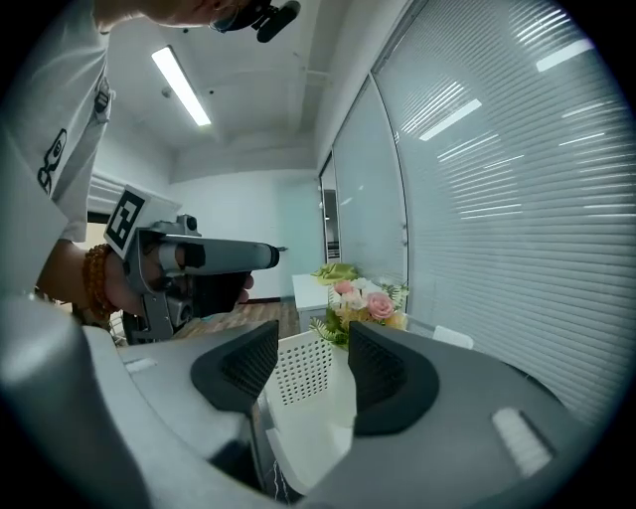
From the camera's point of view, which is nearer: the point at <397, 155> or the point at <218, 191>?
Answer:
the point at <397, 155>
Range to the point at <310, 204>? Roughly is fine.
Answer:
287 cm
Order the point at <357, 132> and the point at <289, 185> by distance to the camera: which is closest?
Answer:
the point at <357, 132>
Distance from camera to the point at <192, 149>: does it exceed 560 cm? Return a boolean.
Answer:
false
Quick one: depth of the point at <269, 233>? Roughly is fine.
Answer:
282 cm
